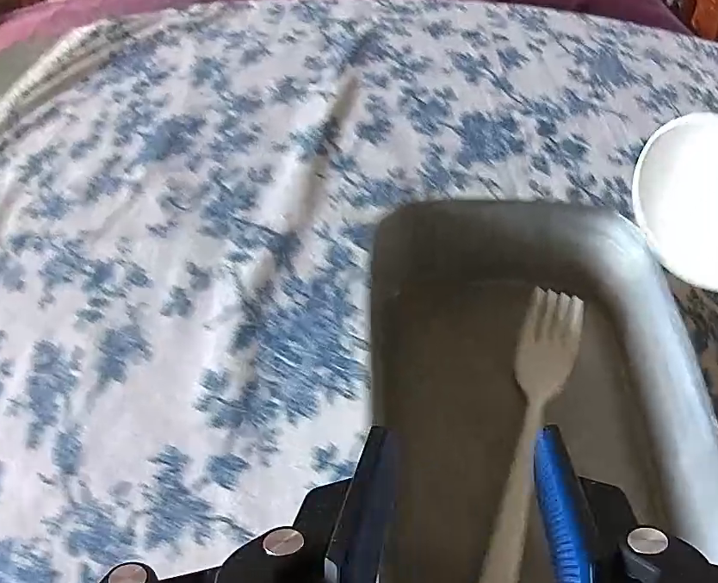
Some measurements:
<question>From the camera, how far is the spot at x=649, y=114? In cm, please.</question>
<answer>Its depth is about 37.3 centimeters.</answer>
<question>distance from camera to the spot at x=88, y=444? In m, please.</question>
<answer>It's roughly 0.215 meters from the lens.</answer>
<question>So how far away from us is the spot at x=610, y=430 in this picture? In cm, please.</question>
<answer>I'd estimate 20.3 centimeters.</answer>
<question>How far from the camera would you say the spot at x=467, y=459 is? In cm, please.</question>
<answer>20.3 centimeters.</answer>
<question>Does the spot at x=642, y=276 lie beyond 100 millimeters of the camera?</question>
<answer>Yep.</answer>
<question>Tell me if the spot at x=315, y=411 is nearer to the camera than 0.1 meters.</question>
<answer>Nope.</answer>
